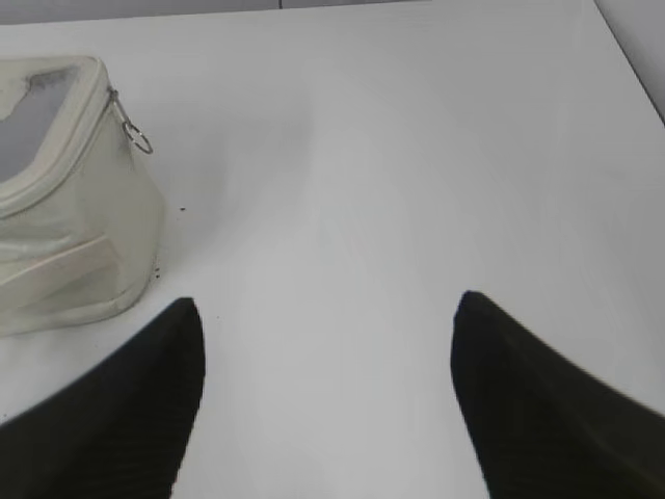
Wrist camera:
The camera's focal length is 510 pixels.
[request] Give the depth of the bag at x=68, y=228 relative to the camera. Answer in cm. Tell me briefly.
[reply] The bag at x=68, y=228 is at a depth of 31.5 cm.
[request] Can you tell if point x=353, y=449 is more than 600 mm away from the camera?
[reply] no
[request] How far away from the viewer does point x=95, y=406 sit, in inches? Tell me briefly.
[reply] Point x=95, y=406 is at a depth of 3.0 in.
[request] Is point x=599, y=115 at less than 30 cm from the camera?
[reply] no
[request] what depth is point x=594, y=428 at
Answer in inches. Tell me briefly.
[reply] The distance between the lens and point x=594, y=428 is 2.7 in.
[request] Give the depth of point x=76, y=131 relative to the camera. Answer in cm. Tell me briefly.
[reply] Point x=76, y=131 appears at a camera distance of 30.3 cm.
